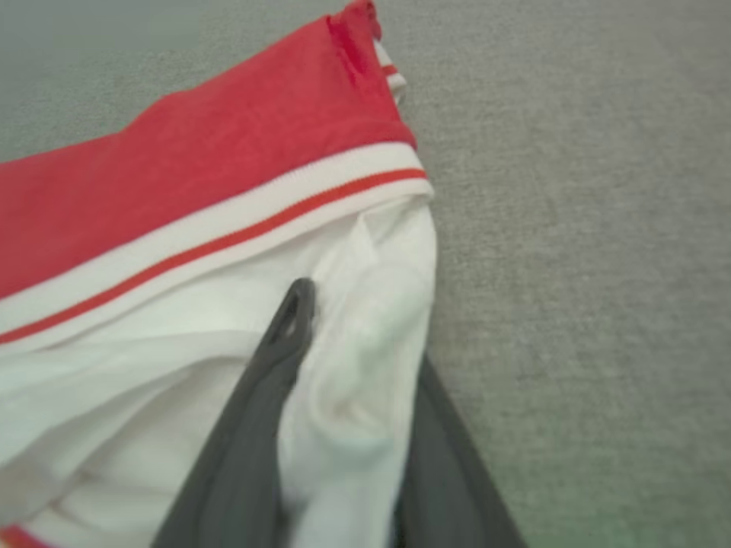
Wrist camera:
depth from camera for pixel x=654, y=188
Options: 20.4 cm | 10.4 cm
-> 10.4 cm
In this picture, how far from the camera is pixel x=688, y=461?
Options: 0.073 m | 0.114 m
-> 0.073 m
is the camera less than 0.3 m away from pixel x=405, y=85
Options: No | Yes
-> Yes
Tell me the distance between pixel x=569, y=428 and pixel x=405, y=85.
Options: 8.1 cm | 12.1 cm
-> 12.1 cm
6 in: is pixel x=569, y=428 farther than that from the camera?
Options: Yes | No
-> No
